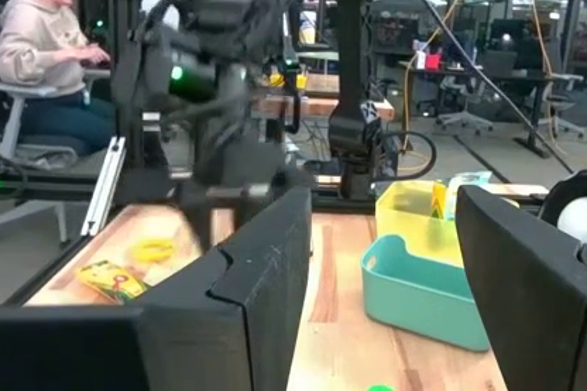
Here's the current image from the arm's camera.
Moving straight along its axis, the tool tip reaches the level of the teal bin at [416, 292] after 26.5 cm.
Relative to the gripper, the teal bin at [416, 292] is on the right.
